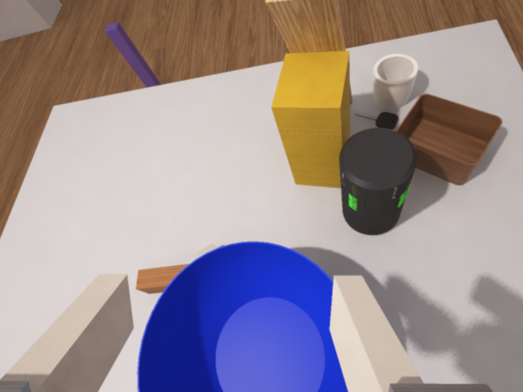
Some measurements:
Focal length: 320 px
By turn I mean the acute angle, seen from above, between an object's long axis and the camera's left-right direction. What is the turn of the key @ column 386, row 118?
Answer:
31°.
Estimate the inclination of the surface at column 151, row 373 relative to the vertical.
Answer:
5°.
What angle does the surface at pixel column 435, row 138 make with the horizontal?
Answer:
0°.
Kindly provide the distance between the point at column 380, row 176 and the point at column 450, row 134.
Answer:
201 millimetres.
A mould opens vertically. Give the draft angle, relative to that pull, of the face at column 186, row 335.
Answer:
25°.
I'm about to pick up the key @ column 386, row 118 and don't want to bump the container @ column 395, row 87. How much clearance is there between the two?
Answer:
6 millimetres.
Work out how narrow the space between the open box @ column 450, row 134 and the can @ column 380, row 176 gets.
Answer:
46 millimetres.
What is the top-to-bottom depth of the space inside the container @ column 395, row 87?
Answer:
48 millimetres.
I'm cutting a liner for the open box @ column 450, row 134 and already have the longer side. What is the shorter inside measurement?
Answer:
70 millimetres.
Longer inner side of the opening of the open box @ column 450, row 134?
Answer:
89 millimetres.
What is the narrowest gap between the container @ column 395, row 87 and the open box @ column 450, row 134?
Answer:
24 millimetres.
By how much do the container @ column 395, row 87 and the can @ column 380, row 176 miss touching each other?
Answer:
120 millimetres.
